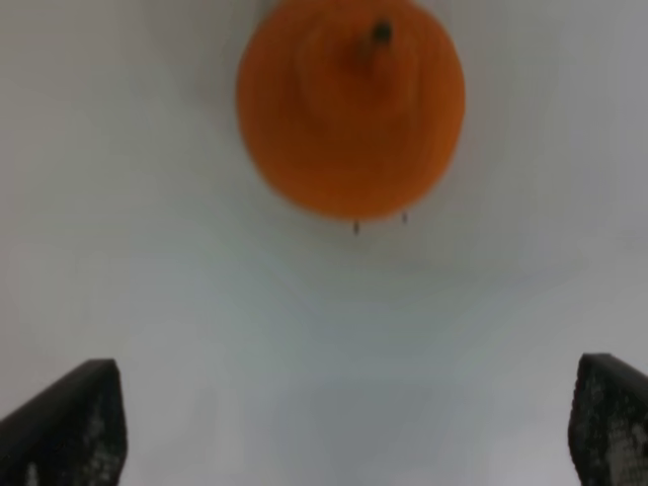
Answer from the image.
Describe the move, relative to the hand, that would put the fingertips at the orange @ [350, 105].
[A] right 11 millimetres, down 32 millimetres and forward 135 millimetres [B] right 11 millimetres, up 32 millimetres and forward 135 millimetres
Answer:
[B] right 11 millimetres, up 32 millimetres and forward 135 millimetres
